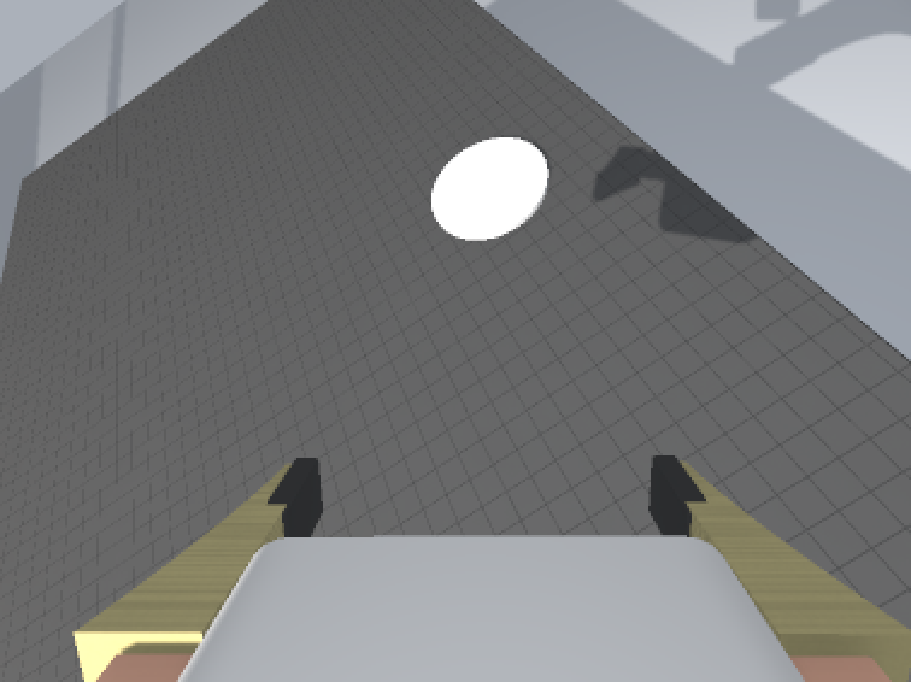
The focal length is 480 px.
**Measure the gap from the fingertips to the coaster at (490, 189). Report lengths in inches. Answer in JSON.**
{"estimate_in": 10.9}

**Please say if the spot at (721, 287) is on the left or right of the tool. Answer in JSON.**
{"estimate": "right"}

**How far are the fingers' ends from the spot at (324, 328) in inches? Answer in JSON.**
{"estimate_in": 10.9}

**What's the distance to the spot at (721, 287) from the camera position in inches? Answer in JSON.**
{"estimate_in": 10.6}

